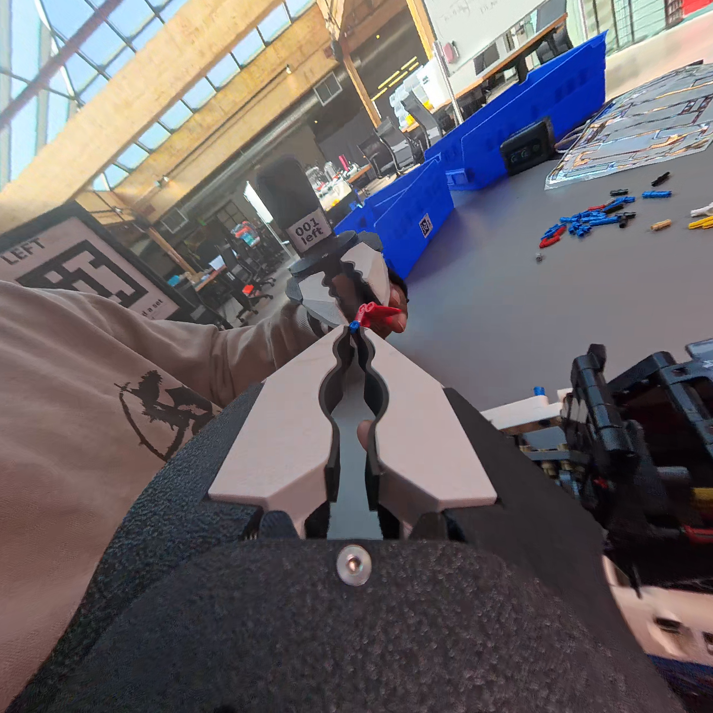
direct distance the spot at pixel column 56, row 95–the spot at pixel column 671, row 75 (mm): 7107
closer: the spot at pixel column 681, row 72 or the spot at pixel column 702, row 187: spot at pixel column 702, row 187
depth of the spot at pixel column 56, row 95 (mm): 4364
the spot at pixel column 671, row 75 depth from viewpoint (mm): 396
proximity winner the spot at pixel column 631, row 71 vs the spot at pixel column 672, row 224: spot at pixel column 672, row 224
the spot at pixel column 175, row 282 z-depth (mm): 4780
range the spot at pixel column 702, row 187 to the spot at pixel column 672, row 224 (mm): 54
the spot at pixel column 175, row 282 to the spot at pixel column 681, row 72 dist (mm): 5564
